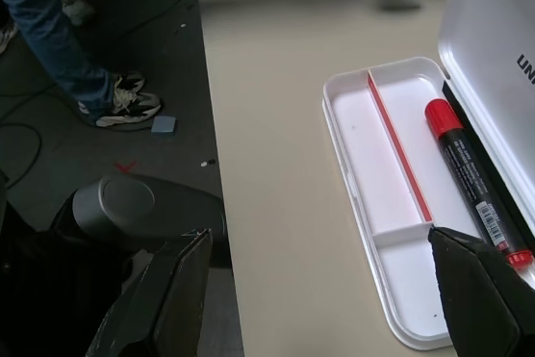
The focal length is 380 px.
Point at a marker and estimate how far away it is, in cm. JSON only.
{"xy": [493, 219], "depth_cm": 20.5}
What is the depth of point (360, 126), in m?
0.269
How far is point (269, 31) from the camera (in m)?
0.341
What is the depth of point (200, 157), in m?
1.269
